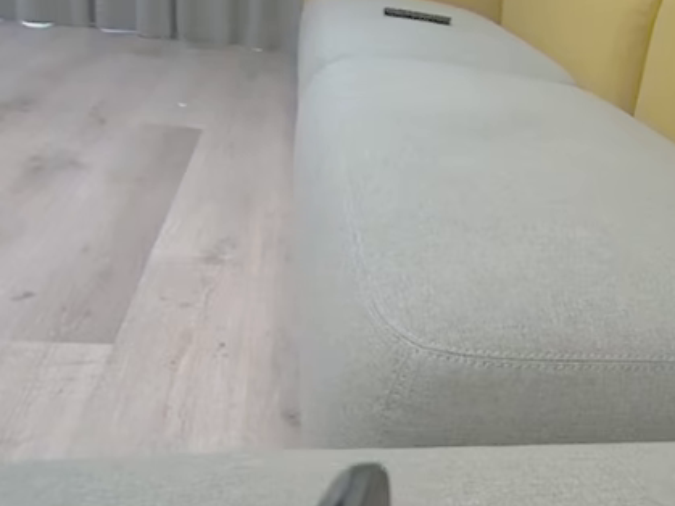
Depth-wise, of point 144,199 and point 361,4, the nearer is point 144,199.
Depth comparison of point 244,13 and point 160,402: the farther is point 244,13.
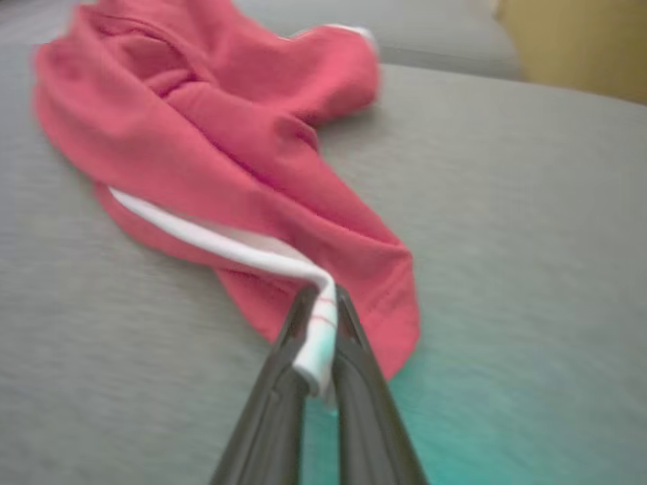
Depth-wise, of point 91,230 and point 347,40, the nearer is point 91,230.
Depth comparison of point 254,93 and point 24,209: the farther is point 254,93.
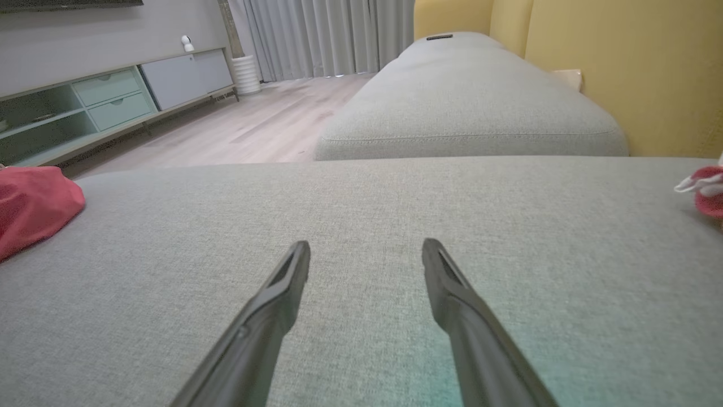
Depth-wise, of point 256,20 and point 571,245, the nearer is point 571,245.
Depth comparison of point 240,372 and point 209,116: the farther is point 209,116.
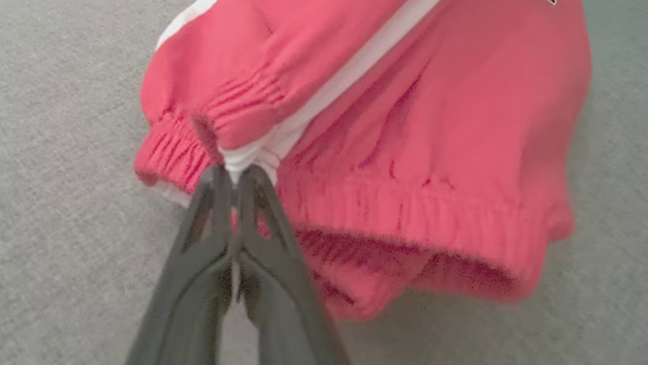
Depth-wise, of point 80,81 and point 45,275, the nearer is point 45,275.
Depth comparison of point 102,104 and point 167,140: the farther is point 102,104.
